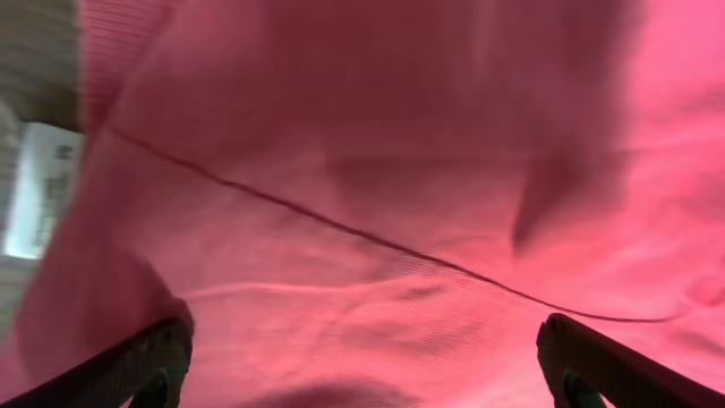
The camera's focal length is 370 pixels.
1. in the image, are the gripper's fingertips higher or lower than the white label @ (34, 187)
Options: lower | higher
lower
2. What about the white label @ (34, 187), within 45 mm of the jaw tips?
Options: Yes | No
No
